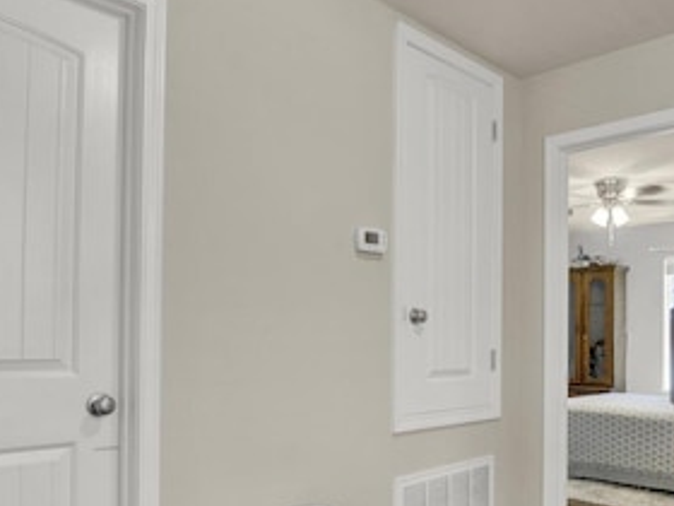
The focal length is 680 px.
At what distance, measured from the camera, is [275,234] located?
2274 mm

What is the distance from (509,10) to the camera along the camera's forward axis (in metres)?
2.72

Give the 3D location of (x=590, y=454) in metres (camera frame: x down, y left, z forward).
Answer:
(1.55, -1.97, 4.93)

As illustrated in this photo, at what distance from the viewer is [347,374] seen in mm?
2443

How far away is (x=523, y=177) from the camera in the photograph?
3.32 meters

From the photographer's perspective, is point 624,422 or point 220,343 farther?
point 624,422

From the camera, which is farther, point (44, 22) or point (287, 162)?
point (287, 162)

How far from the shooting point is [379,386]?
2542mm

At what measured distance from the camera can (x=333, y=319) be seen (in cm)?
241

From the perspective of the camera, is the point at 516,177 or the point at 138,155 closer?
the point at 138,155

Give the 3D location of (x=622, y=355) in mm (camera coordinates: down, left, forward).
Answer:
(1211, -3405, 7673)

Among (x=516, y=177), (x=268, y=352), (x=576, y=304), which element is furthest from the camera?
(x=576, y=304)

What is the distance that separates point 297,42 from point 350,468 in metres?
1.48

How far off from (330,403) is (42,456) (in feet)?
3.03

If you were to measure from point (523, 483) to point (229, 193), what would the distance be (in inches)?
77.7

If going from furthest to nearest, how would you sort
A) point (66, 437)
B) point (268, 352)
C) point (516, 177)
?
point (516, 177), point (268, 352), point (66, 437)

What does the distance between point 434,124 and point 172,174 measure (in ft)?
4.07

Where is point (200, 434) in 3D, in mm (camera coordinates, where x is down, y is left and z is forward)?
(541, 390, 2035)

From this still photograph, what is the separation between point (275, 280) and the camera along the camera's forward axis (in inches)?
88.9

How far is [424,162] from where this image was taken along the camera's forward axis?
2.81m

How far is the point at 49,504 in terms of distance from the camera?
1816 millimetres

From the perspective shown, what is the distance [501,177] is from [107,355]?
1973 mm

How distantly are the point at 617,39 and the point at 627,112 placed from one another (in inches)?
11.8
